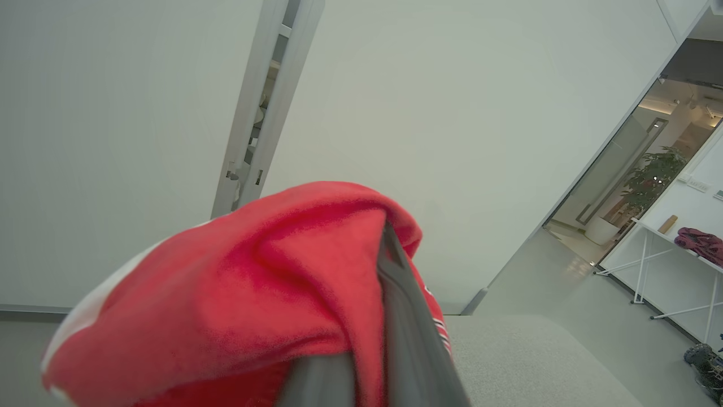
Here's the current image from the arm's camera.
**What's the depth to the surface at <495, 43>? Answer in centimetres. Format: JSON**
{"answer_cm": 57.0}

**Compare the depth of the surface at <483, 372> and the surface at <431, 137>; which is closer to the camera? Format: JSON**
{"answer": "surface at <483, 372>"}

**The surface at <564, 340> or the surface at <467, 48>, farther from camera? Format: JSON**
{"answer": "surface at <564, 340>"}

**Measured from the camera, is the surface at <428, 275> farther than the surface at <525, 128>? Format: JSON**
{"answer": true}

